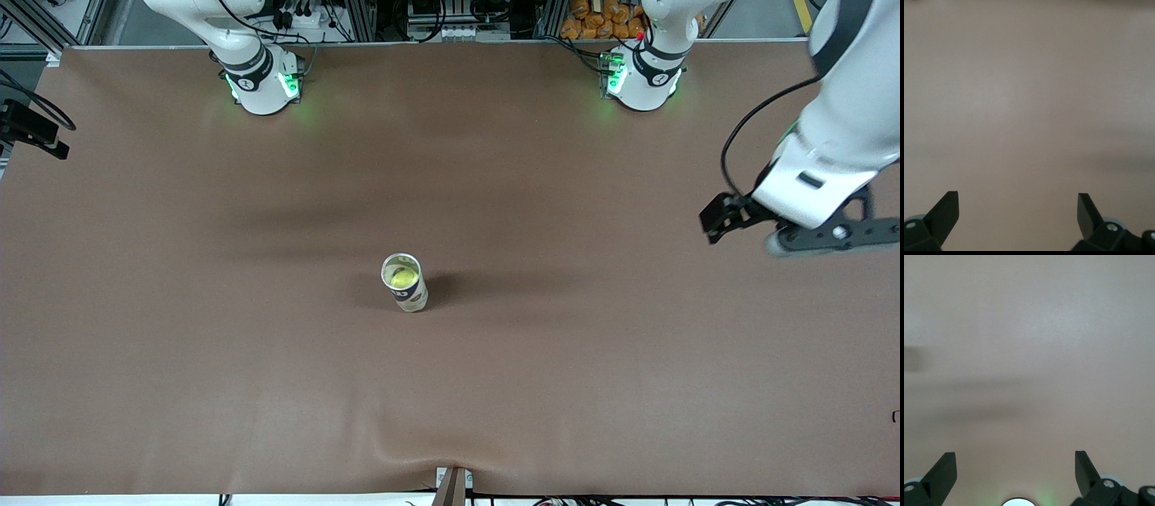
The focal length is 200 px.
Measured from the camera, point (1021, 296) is 0.603 m away.
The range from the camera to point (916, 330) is 0.623 m.
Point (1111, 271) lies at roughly 0.588 m from the camera.
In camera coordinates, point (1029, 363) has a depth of 0.638 m.
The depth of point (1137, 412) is 0.663 m.
